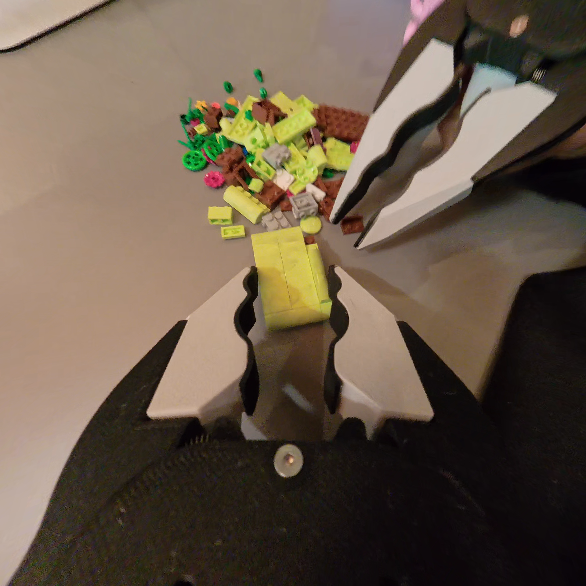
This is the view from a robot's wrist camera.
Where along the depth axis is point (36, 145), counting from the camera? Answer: Depth: 19.3 centimeters.
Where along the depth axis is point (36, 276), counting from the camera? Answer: Depth: 16.0 centimeters.
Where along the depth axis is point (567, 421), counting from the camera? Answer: Depth: 12.0 centimeters.
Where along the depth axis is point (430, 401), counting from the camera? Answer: Depth: 6.6 centimeters.
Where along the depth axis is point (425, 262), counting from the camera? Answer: Depth: 18.2 centimeters.
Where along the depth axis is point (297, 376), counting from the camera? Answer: Depth: 15.0 centimeters.
